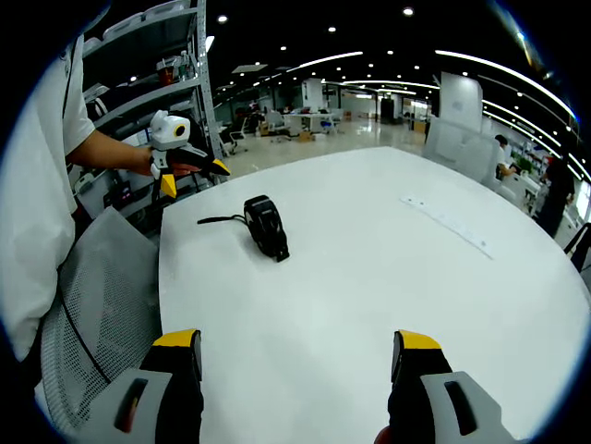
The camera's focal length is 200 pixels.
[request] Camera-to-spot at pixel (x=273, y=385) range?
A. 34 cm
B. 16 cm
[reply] B. 16 cm
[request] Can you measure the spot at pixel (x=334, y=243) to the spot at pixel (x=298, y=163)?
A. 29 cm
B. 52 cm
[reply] B. 52 cm
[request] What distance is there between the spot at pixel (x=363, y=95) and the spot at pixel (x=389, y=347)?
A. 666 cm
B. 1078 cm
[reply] A. 666 cm
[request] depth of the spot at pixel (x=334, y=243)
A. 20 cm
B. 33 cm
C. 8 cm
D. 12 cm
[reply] B. 33 cm
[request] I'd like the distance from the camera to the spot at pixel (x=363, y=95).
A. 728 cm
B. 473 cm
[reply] B. 473 cm
